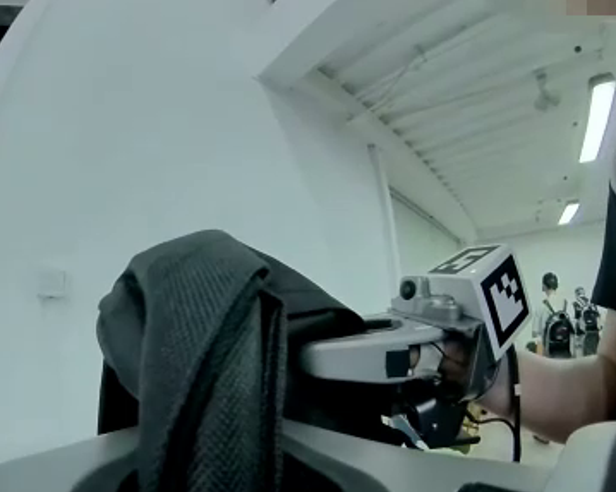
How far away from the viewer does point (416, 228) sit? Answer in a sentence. In this image, the depth of point (416, 228) is roughly 2.98 m.
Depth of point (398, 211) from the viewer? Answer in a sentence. Point (398, 211) appears at a camera distance of 2.66 m.
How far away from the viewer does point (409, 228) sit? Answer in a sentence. The camera sees point (409, 228) at a depth of 2.79 m.
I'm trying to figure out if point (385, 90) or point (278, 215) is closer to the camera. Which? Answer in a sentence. Checking point (385, 90) against point (278, 215), the one with less depth is point (278, 215).
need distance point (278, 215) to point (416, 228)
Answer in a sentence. The distance from point (278, 215) to point (416, 228) is 2.21 m.
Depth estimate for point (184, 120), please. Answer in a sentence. The picture puts point (184, 120) at a depth of 0.94 m.
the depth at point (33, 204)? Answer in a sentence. Point (33, 204) is at a depth of 0.47 m.
